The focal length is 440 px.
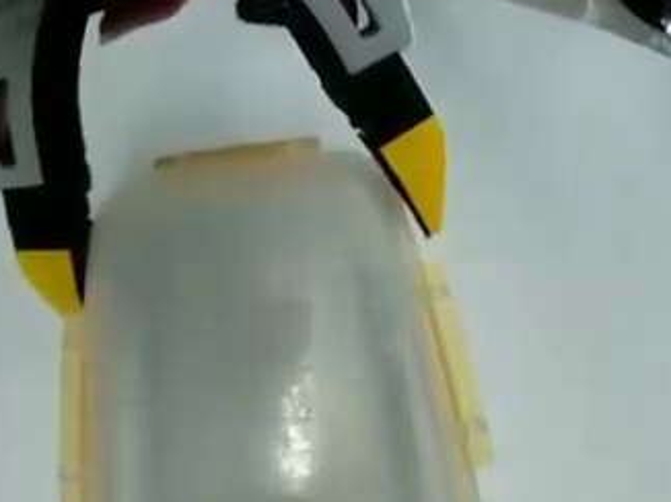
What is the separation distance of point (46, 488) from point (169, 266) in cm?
12.2

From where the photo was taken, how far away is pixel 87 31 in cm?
37.2

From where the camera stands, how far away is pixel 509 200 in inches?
10.07

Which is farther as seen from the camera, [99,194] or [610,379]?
[99,194]

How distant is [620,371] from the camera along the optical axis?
0.651 feet

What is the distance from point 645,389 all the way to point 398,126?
0.672ft

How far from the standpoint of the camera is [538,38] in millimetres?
413

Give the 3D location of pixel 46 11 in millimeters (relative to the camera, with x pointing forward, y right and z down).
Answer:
(79, -67, -65)

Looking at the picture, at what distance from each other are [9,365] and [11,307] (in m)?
0.04

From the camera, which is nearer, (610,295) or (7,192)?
(7,192)

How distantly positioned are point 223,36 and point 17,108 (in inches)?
11.85

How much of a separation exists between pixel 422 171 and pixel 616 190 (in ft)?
0.79

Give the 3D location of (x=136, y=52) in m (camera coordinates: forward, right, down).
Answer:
(0.337, -0.169, -0.189)

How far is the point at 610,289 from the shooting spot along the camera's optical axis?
228 mm

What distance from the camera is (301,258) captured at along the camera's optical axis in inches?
6.09

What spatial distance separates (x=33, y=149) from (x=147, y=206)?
0.06 m

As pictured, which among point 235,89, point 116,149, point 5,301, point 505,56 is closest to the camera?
point 5,301

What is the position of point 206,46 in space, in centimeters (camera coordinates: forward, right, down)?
(33.8, -10.4, -18.3)

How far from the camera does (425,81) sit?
1.050 feet

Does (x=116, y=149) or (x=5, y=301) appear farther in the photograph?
(x=116, y=149)

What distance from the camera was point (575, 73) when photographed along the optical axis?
1.237 feet

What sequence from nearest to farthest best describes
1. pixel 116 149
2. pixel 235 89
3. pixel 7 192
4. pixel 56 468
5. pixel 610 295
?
pixel 7 192 → pixel 56 468 → pixel 610 295 → pixel 116 149 → pixel 235 89

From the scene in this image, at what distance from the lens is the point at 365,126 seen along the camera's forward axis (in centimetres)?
12.0
